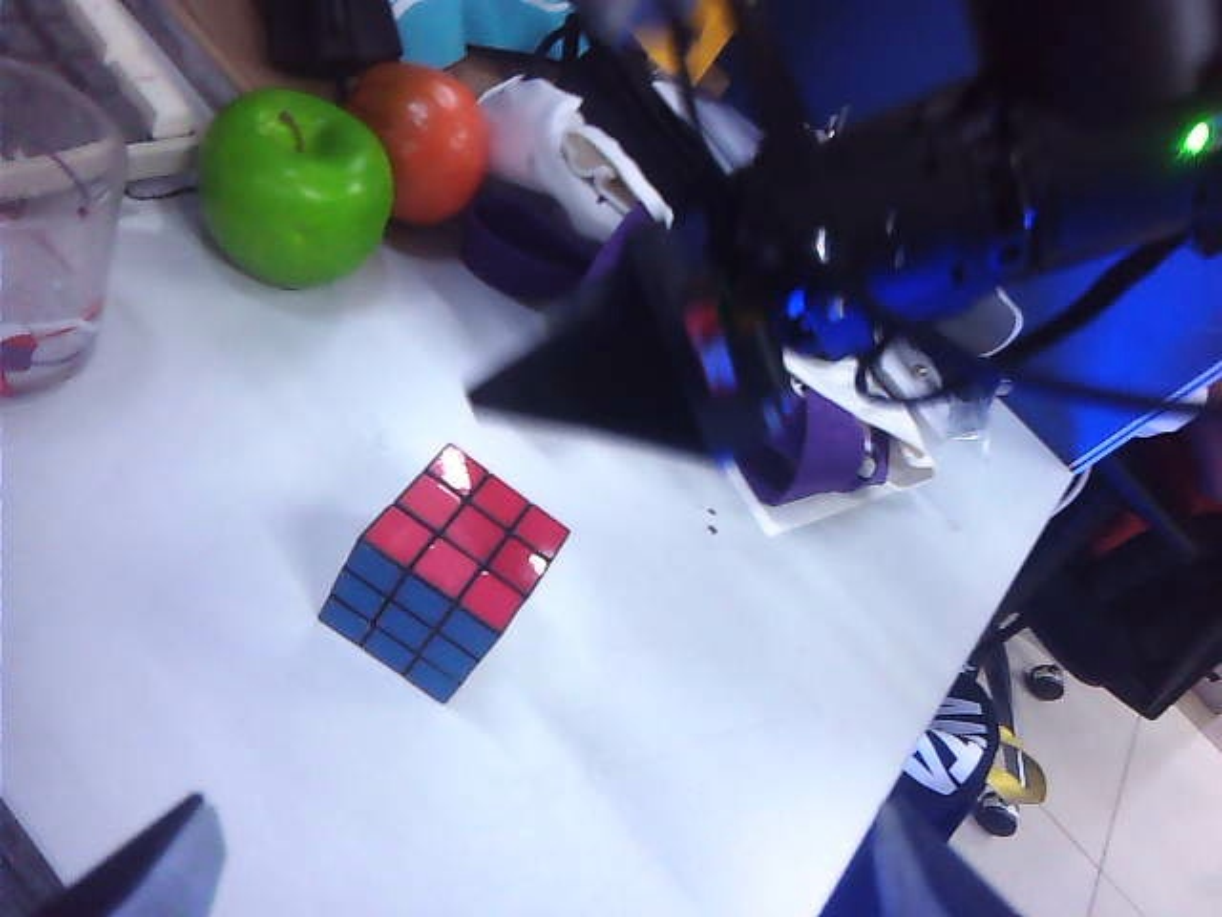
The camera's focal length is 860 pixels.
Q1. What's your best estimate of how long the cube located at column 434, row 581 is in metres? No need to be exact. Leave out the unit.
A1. 0.08

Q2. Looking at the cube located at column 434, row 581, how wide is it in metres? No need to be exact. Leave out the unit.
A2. 0.05

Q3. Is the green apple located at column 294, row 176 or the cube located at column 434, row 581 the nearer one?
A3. cube

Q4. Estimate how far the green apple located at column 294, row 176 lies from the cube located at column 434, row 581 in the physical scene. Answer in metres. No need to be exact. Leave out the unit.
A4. 0.18

